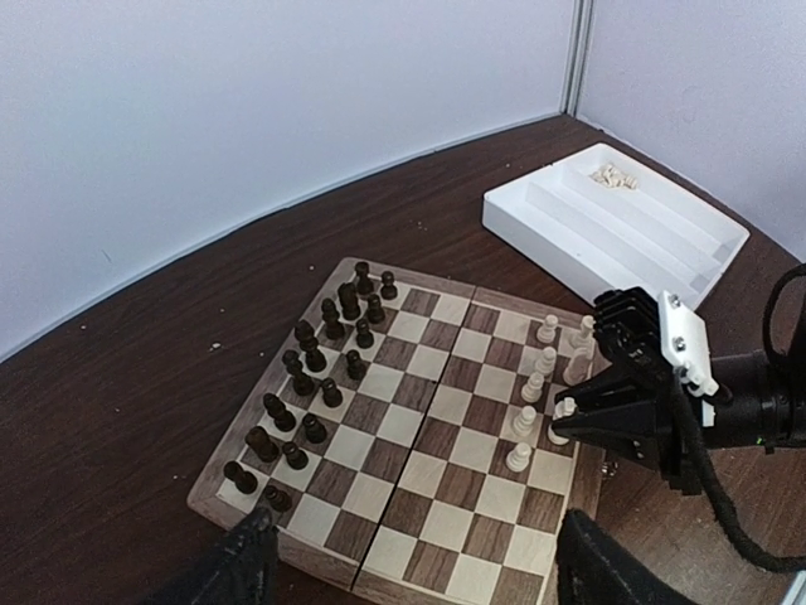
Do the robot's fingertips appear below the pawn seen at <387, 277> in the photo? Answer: Yes.
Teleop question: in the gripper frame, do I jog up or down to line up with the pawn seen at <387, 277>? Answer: Down.
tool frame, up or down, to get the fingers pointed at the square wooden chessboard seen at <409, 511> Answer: Down.
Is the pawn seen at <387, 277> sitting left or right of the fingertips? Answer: Left.
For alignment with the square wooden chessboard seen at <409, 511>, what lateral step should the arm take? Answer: Left by 0.6 cm.
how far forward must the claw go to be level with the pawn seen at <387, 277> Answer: Around 30.0 cm.
